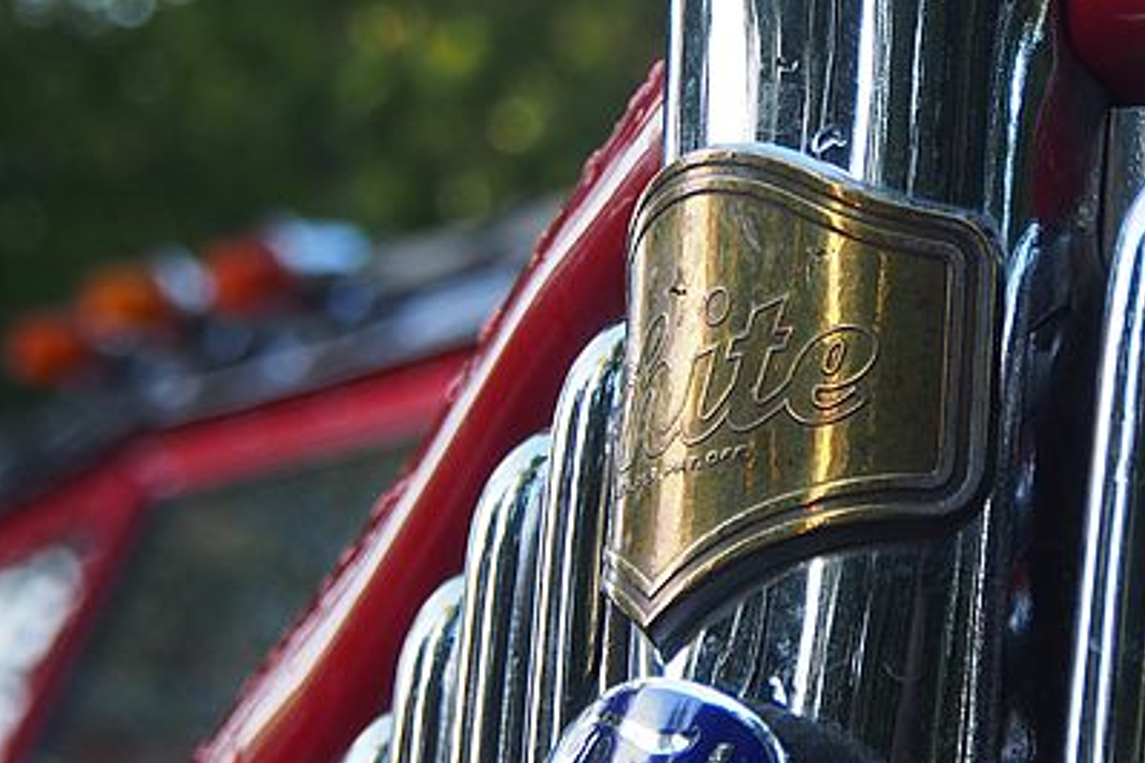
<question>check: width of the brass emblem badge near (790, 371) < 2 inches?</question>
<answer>no</answer>
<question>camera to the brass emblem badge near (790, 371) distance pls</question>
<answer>about 37.1 inches</answer>
